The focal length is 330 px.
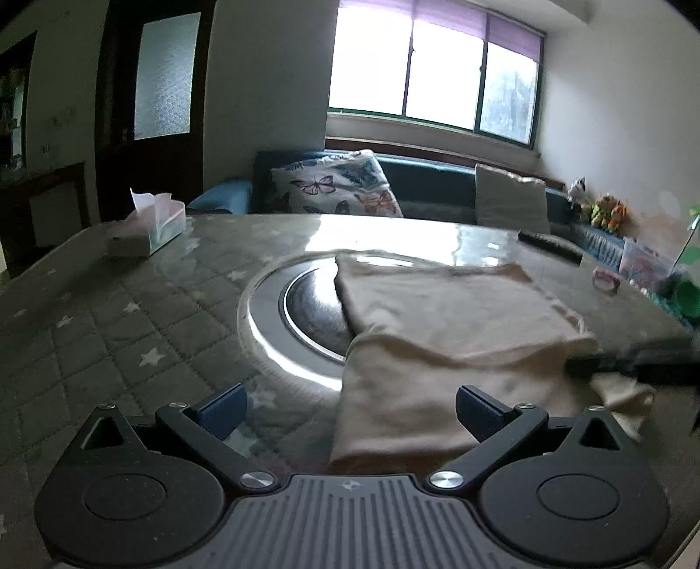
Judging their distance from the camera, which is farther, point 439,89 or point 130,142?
point 439,89

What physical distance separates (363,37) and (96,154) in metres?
2.30

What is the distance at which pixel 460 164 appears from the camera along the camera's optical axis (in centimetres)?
230.5

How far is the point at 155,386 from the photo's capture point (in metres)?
0.21

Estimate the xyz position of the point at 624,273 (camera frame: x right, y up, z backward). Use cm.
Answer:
(170.2, 21.8, -150.3)

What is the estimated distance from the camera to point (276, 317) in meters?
0.32

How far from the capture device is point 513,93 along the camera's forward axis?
2366 millimetres

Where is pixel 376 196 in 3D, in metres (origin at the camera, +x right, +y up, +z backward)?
(0.128, 0.588, -1.651)

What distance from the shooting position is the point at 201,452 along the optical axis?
6.9 centimetres

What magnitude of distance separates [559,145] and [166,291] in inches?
126.83

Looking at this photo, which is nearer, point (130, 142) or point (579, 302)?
point (579, 302)

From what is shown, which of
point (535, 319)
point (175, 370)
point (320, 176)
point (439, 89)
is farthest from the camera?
point (439, 89)

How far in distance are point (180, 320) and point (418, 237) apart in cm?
43.2

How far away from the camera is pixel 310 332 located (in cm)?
30.2

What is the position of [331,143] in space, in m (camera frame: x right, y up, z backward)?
(-0.146, 1.159, -2.084)

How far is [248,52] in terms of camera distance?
1465 mm

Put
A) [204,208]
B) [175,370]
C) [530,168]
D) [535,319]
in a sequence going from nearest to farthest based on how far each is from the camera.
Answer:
[175,370] → [535,319] → [204,208] → [530,168]

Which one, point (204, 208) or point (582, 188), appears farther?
point (582, 188)

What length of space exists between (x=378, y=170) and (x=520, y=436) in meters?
1.82

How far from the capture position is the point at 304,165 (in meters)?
1.62

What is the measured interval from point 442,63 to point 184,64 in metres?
2.15

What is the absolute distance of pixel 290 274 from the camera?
400 millimetres

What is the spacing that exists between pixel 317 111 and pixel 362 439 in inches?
81.08
